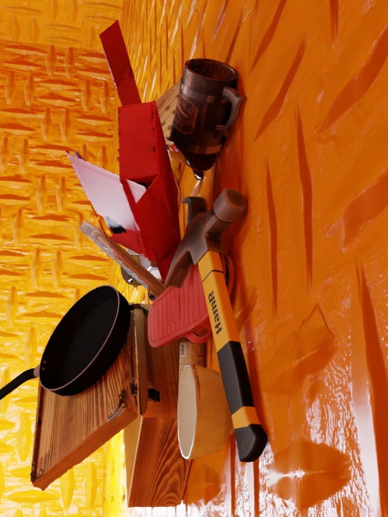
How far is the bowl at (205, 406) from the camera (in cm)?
82.4
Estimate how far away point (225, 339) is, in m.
0.767
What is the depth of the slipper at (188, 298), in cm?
94.7
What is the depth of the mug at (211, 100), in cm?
90.6
